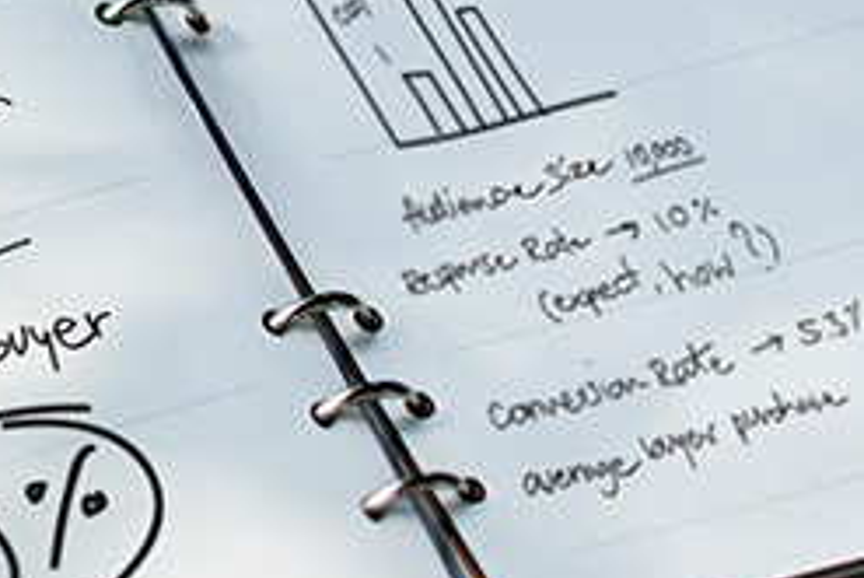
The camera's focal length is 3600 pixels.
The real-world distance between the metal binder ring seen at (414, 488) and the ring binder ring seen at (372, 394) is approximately 1.8 cm.
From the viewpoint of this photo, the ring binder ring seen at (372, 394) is 60.2 cm away.
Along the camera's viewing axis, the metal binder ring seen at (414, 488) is 59.5 cm out.
